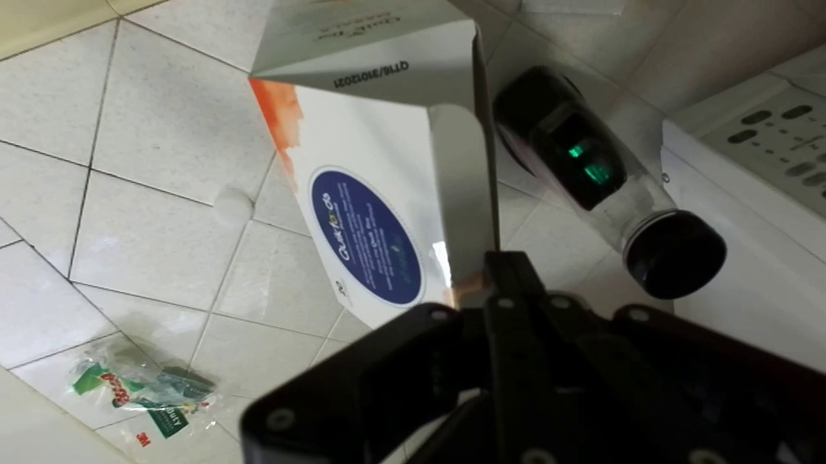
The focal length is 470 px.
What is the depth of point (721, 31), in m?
0.351
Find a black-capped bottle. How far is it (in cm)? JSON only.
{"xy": [590, 170], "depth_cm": 26.6}
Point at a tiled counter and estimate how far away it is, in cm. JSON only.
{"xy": [155, 239], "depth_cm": 36.8}
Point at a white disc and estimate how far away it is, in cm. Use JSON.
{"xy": [233, 206], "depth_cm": 36.3}
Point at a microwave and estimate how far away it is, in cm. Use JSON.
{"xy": [761, 206], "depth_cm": 29.2}
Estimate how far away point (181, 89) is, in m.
0.307
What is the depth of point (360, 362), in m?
0.101
